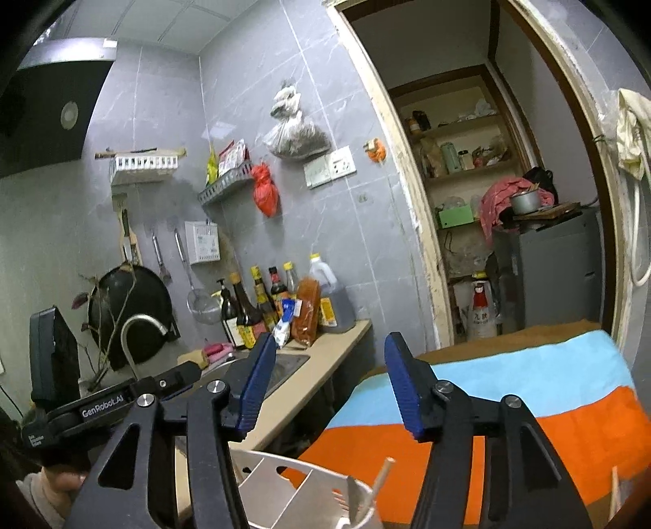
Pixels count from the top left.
how far away is the spot at pixel x=365, y=230 from the camera in this shot
Answer in a sentence.
Answer:
The range from the camera to the spot at pixel x=365, y=230 is 74.0 cm.
Which sits further from the lens, the spot at pixel x=277, y=225 or the spot at pixel x=474, y=320? Answer in a sentence.
Answer:
Between the spot at pixel x=474, y=320 and the spot at pixel x=277, y=225, the more distant from the lens is the spot at pixel x=474, y=320.
Order the spot at pixel x=364, y=359 and the spot at pixel x=407, y=221 by distance to the camera: which is closest? Answer in a sentence.
Answer:
Between the spot at pixel x=364, y=359 and the spot at pixel x=407, y=221, the one closer to the camera is the spot at pixel x=407, y=221.
Is the spot at pixel x=411, y=461 nearer to the point the photo was taken from than the spot at pixel x=424, y=243?
Answer:
Yes
